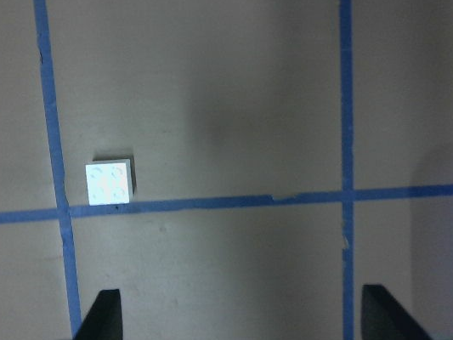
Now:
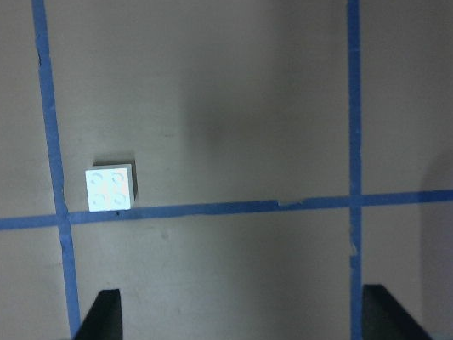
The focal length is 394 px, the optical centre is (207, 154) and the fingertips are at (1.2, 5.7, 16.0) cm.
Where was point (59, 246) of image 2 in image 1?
[59, 239]
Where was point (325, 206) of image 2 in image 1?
[318, 200]
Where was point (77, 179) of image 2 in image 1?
[78, 174]
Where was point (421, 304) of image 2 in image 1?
[411, 297]
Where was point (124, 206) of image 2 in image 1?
[123, 200]
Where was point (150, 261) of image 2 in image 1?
[149, 254]
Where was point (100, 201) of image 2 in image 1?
[100, 194]
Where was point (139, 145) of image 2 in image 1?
[138, 141]
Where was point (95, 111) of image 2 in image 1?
[95, 108]
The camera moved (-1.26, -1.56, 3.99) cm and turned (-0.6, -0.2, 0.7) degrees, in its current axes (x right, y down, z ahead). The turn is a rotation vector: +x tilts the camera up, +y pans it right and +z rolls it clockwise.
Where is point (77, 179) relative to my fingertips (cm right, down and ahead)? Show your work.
Same point in image 1: (78, 174)
Lens distortion: small
Corrected for the turn = (78, 174) rotated by (0.6, 0.2, -0.7) degrees = (80, 171)
Shift in y = 171 − 179 = -8 px, too small to triangulate
Depth ≈ 32.0 cm
Right of the camera = (x − centre x) × depth / focal length = (77 − 207) × 32.0 / 394 = -10.6 cm
Down from the camera = (y − centre y) × depth / focal length = (179 − 154) × 32.0 / 394 = 2.0 cm
Offset = (right, down, depth) − fingertips = (-10.6, 2.0, 32.0) − (1.2, 5.7, 16.0) = (-11.8, -3.7, 16.0) cm
Would closing now pinch that exact spot? no
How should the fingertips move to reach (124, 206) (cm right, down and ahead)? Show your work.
Same point in image 1: (123, 200)
Lens distortion: small
Corrected for the turn = (123, 200) rotated by (0.6, 0.2, -0.7) degrees = (125, 197)
Shift in y = 197 − 206 = -9 px, too small to triangulate
Depth ≈ 30.3 cm
Right of the camera = (x − centre x) × depth / focal length = (124 − 207) × 30.3 / 394 = -6.4 cm
Down from the camera = (y − centre y) × depth / focal length = (206 − 154) × 30.3 / 394 = 4.0 cm
Offset = (right, down, depth) − fingertips = (-6.4, 4.0, 30.3) − (1.2, 5.7, 16.0) = (-7.6, -1.7, 14.3) cm
Would closing now pinch that exact spot? no
